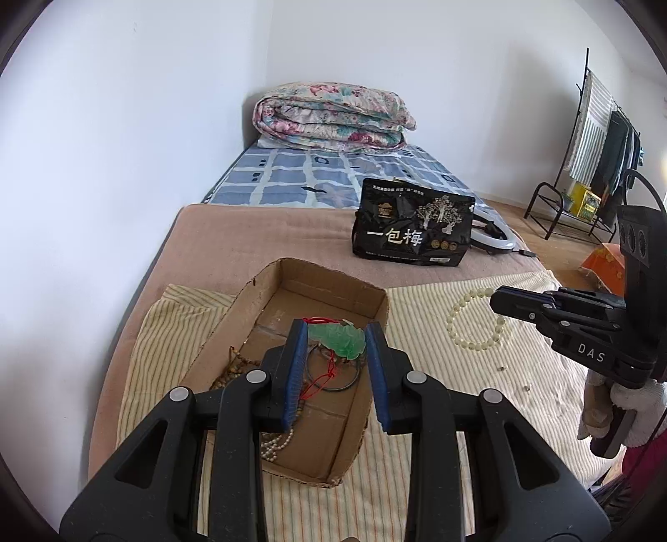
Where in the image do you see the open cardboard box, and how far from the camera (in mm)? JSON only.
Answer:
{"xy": [233, 321], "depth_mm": 286}

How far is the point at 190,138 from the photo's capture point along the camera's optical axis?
1.675 ft

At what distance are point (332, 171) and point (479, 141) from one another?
1410 mm

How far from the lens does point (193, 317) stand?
1.071ft

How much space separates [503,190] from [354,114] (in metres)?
1.597

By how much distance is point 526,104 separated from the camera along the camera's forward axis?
4.294ft

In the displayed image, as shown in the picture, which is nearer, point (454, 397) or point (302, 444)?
point (454, 397)

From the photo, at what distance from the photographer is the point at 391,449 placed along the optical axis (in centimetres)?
23.0

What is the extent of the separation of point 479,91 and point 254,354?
2.000 m

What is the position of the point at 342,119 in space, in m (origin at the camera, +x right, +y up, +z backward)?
(0.037, 0.641, -1.021)

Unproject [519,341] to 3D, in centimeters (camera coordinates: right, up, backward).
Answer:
(33.2, -14.1, -36.0)

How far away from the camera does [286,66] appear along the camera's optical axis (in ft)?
3.868

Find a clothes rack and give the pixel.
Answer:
(600,142)

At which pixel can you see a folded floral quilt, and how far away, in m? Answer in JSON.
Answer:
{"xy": [333, 117], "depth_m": 1.014}

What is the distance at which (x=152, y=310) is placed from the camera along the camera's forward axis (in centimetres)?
31.4

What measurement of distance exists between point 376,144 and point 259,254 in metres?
0.907

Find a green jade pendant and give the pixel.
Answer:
(338, 339)

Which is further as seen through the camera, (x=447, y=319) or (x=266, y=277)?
(x=447, y=319)

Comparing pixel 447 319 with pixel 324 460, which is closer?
pixel 324 460

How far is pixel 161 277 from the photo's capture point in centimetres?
37.6

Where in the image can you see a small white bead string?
(277, 446)

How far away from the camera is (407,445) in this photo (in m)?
0.235

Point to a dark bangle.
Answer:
[333,375]
